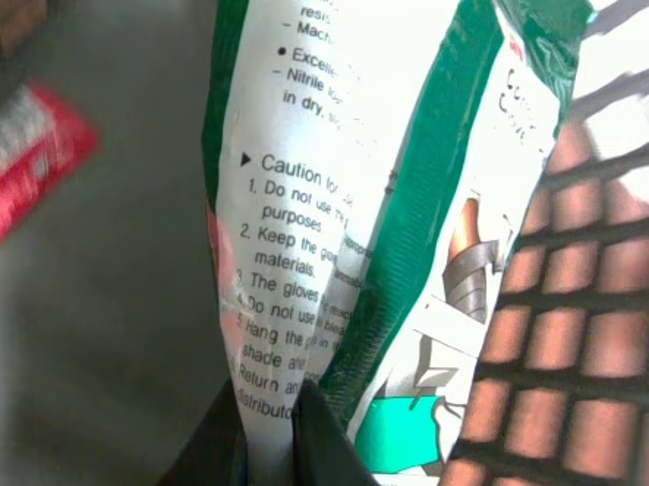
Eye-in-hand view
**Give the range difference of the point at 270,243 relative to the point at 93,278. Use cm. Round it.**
-10 cm

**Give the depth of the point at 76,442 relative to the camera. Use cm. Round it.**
17 cm

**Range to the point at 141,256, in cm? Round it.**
19 cm

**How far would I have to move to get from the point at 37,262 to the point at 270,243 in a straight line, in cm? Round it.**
14 cm

